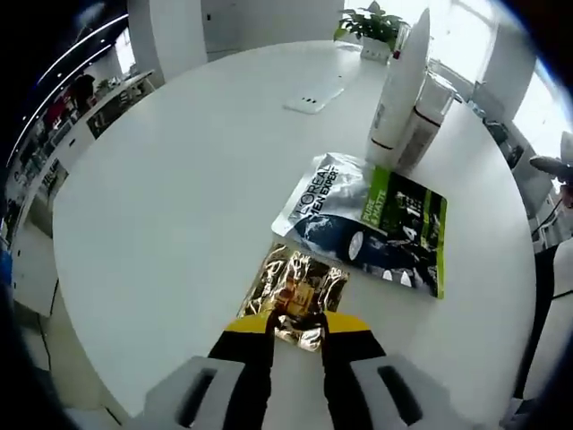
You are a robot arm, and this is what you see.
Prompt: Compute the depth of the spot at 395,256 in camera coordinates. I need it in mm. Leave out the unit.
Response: 137

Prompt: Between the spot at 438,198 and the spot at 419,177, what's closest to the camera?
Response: spot at 438,198

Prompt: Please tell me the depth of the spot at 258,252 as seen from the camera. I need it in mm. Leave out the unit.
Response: 146

